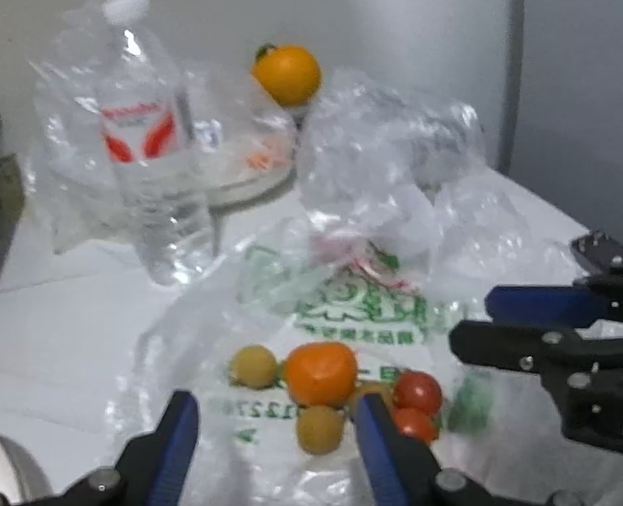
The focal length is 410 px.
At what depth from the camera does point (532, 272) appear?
0.883 ft

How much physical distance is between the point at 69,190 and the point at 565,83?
2.154ft

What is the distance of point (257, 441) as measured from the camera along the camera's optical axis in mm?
198

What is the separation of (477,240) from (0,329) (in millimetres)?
414

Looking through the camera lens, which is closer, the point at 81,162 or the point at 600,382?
the point at 600,382

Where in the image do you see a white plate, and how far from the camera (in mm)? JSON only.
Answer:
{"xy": [6, 464], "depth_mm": 144}

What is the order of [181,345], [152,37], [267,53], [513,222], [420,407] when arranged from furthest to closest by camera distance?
[267,53], [513,222], [152,37], [181,345], [420,407]

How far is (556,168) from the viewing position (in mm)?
550

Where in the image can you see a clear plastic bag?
(329, 305)

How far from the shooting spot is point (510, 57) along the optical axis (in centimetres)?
77.1

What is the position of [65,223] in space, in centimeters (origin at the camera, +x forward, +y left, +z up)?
(36.4, 25.3, 3.7)

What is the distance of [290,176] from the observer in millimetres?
469

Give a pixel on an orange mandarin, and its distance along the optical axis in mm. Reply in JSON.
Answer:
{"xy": [320, 372], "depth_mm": 199}

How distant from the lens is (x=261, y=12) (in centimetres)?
55.1

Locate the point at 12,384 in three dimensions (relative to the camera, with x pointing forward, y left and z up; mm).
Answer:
(224, 216, -90)

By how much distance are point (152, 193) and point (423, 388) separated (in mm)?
218

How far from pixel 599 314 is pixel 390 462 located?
0.406 ft

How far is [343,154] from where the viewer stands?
291 mm

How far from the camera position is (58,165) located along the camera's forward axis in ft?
1.030

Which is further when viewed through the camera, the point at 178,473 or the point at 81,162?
the point at 81,162
